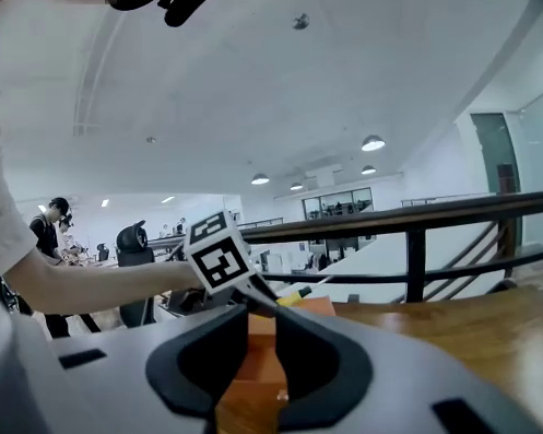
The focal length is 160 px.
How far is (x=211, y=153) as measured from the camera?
4.130 meters

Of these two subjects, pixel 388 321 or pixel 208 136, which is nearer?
pixel 388 321

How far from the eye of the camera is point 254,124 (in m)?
3.463

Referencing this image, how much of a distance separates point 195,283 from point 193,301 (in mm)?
33

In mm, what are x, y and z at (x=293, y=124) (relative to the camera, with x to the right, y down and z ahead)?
(527, -2217, 3660)

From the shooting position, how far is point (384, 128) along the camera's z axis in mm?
3938

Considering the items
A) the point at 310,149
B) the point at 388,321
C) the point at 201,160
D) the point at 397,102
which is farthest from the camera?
the point at 310,149

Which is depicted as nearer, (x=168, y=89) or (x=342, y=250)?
(x=168, y=89)

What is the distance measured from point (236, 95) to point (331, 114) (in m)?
2.179

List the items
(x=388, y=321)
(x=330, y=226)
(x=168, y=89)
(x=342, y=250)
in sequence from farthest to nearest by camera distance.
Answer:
(x=342, y=250) > (x=168, y=89) > (x=330, y=226) > (x=388, y=321)

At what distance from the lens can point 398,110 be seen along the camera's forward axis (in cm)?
313.0

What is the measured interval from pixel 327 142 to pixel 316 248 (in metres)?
4.198

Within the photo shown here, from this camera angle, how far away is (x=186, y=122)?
9.492 ft

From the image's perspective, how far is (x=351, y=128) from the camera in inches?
156.53

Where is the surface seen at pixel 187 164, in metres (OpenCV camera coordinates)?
(-2.306, -1.477, 4.159)

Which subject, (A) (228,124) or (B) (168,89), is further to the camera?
(A) (228,124)

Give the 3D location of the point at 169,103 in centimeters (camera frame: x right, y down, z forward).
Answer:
(-174.9, -202.9, 230.1)

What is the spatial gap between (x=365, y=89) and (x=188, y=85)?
3.266 m

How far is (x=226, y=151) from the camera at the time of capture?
4.234 m

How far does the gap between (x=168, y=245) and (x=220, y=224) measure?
1.195 metres

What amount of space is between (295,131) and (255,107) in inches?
53.49

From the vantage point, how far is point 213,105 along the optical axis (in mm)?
2693

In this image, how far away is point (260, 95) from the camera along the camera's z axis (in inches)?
107.18
